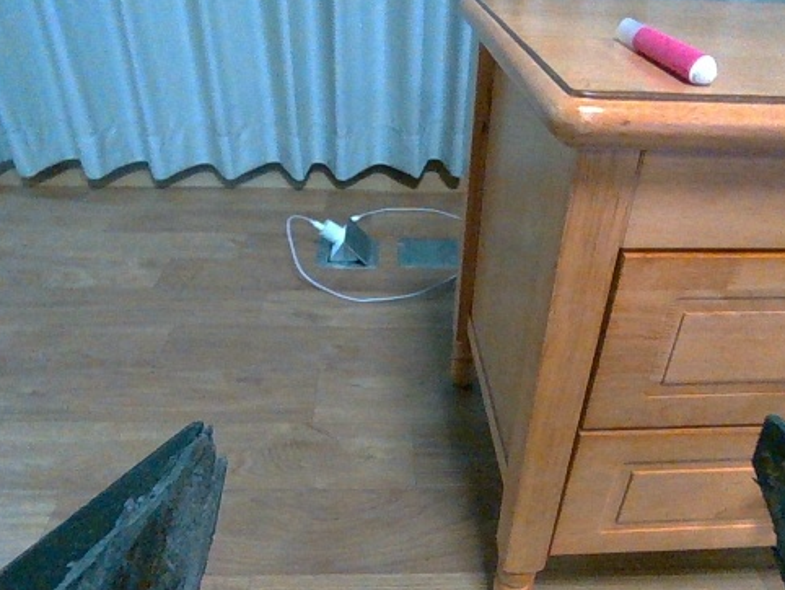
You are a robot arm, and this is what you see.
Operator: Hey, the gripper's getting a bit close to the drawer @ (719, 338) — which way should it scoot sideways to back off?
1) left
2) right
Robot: 1
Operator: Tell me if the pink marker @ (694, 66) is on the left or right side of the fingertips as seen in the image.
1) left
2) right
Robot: 2
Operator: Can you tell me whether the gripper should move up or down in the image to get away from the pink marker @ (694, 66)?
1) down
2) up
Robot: 1
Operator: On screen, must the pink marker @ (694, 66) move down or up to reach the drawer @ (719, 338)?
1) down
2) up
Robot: 1
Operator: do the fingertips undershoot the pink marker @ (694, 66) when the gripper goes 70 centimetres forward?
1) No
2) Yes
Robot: 1
